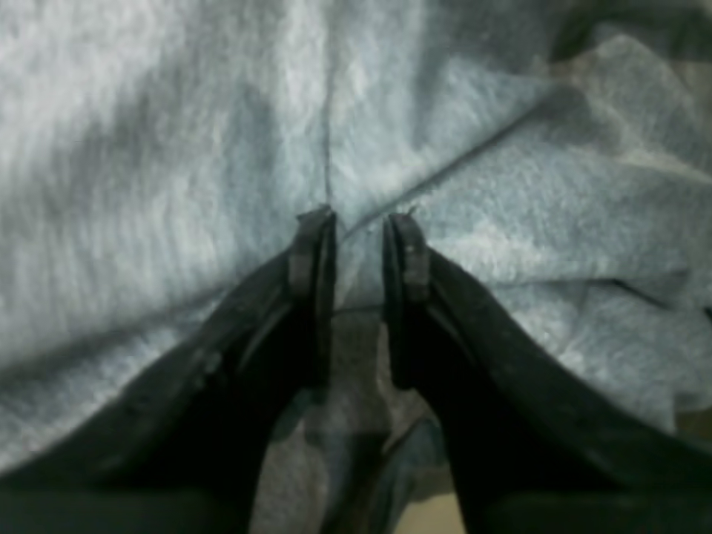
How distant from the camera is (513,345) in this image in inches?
2.68

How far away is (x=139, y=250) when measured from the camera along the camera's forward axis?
0.10 metres

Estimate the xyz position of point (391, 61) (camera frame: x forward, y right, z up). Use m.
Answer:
(0.114, 0.010, 0.058)

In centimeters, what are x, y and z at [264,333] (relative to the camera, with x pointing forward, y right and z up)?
(7.5, -1.7, -1.2)

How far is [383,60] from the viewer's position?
0.11 m

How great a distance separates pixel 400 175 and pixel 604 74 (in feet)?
0.28

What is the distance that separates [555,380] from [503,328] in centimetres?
1.4

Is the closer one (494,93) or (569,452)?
(569,452)

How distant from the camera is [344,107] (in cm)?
11.2

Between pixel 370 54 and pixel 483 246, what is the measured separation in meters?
0.06

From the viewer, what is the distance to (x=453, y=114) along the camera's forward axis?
0.386ft

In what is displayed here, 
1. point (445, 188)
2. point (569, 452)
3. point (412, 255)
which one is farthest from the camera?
point (445, 188)

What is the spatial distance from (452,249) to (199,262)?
0.07 m

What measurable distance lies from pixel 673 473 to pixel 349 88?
107mm

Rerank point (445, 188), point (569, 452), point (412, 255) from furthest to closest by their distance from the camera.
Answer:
point (445, 188)
point (412, 255)
point (569, 452)

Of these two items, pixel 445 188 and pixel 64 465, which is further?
pixel 445 188

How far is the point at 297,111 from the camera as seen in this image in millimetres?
109

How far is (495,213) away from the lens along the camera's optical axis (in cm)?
12.0

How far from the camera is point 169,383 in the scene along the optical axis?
0.06 m

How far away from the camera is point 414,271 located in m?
0.08

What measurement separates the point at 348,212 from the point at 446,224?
29mm

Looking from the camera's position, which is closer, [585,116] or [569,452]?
[569,452]

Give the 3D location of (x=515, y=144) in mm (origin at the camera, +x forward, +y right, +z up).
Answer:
(124, 50, 38)
